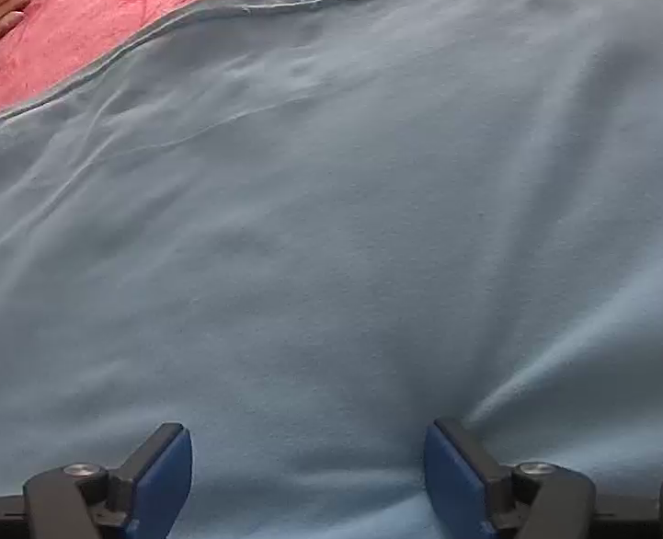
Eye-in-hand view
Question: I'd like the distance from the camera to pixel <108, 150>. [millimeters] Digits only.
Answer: 278

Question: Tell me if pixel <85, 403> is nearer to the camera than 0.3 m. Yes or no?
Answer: yes

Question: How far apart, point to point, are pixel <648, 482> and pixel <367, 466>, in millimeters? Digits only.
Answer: 59

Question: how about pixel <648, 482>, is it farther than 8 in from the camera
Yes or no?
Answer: no

